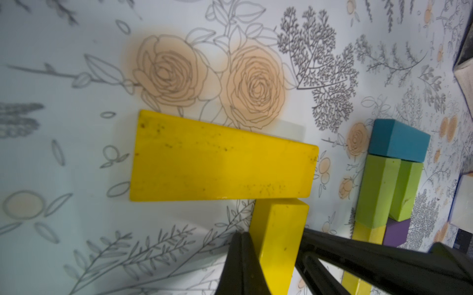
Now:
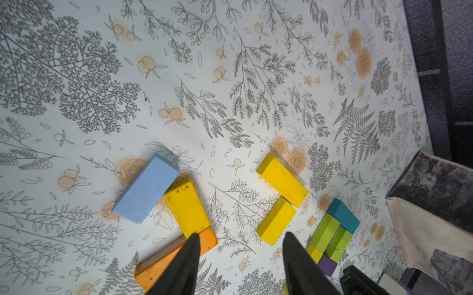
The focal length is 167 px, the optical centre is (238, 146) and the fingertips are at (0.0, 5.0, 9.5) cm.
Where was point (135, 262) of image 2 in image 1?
out of view
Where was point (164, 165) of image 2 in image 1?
out of view
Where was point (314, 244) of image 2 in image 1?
[367, 221]
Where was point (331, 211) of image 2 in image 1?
[380, 149]
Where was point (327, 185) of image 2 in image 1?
[354, 104]
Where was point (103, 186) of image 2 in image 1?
out of view
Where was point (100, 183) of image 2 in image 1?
out of view
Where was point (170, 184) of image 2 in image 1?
out of view
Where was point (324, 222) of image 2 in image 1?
[373, 175]
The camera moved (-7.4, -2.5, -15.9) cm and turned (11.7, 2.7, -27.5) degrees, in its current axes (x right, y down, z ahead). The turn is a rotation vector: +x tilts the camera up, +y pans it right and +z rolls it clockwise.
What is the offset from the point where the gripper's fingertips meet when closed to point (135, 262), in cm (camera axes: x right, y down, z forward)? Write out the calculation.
In image 1: out of view, so can't triangulate
Depth ≈ 18.1 cm
Right of the camera ≈ -11.2 cm
Down from the camera ≈ 11.9 cm
From the fingertips = (right, down, depth) - fingertips = (-11.2, 11.9, 18.1) - (0.0, 5.0, 9.5) = (-11.2, 6.9, 8.6) cm
Between the fingers? no
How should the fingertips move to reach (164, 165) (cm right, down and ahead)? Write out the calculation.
In image 1: out of view, so can't triangulate
Depth ≈ 16.1 cm
Right of the camera = (x - centre x) × depth / focal length = (164 - 238) × 16.1 / 167 = -7.1 cm
Down from the camera = (y - centre y) × depth / focal length = (165 - 146) × 16.1 / 167 = 1.8 cm
From the fingertips = (right, down, depth) - fingertips = (-7.1, 1.8, 16.1) - (0.0, 5.0, 9.5) = (-7.1, -3.2, 6.6) cm
Between the fingers? no
